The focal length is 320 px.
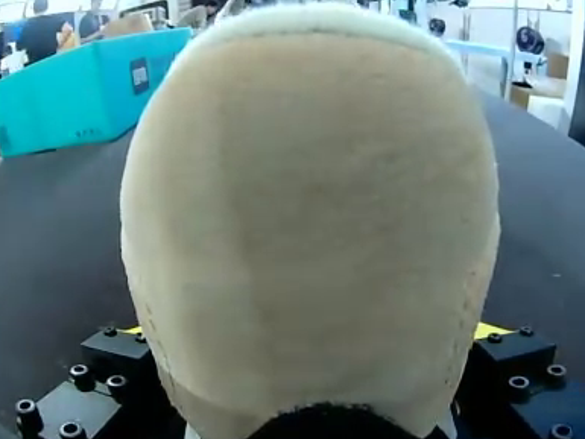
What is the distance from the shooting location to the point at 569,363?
9.6cm

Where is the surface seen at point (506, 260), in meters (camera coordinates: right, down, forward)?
(0.125, 0.027, 0.159)

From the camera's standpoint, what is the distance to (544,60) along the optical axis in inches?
68.49

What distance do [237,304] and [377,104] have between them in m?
0.035

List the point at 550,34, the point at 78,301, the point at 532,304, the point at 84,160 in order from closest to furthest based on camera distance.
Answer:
the point at 532,304
the point at 78,301
the point at 84,160
the point at 550,34

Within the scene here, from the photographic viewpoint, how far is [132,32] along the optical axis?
171.3 cm

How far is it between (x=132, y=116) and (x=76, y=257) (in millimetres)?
308

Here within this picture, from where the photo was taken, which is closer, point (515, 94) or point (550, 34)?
point (515, 94)

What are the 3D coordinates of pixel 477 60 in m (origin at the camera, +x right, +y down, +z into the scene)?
(2.349, -2.017, 3.239)

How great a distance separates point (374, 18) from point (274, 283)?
1.64 inches

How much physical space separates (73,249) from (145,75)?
14.19 inches

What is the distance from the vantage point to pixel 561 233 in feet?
0.558

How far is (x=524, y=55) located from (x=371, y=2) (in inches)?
52.14

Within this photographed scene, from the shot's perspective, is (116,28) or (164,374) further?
(116,28)

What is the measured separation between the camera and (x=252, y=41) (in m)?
0.039

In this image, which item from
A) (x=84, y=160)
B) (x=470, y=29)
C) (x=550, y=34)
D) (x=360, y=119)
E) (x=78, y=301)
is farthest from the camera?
(x=470, y=29)

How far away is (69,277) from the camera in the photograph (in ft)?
0.560

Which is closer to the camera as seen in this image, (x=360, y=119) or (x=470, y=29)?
(x=360, y=119)

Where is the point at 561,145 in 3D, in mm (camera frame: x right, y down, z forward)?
(345, -89, 299)

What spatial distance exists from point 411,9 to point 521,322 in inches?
128.97

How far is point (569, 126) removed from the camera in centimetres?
127.3

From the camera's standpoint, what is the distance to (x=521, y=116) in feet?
1.298

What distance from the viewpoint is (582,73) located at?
107.6 centimetres
